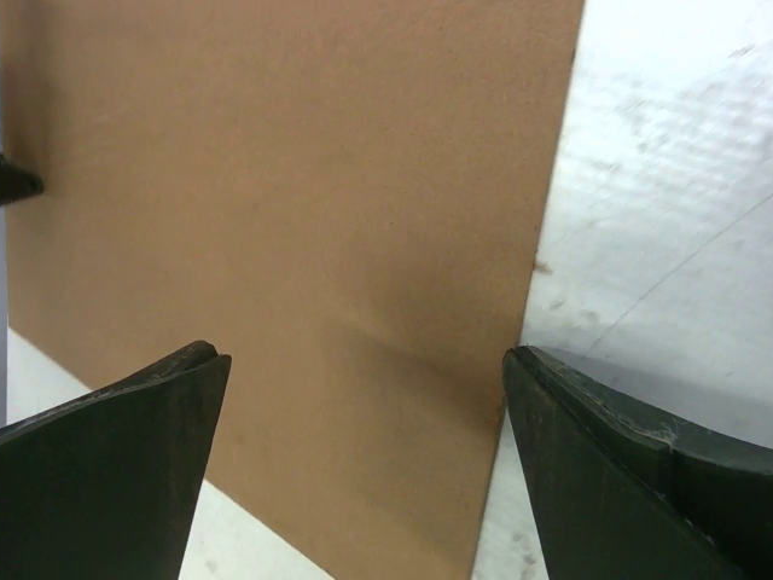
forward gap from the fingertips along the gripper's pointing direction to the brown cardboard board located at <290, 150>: 83 millimeters
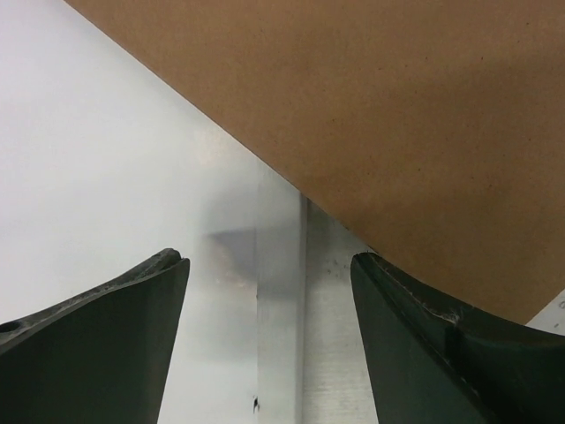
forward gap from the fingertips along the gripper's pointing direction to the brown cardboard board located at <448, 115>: 38 millimeters
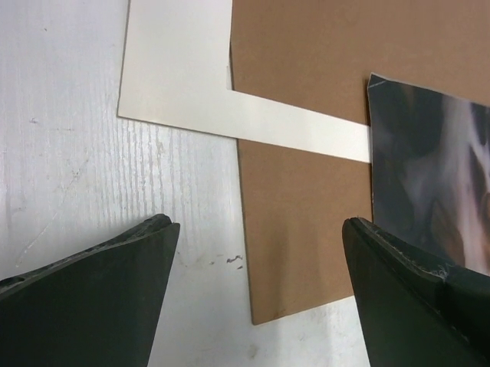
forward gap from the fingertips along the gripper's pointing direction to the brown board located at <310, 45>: 119 millimeters
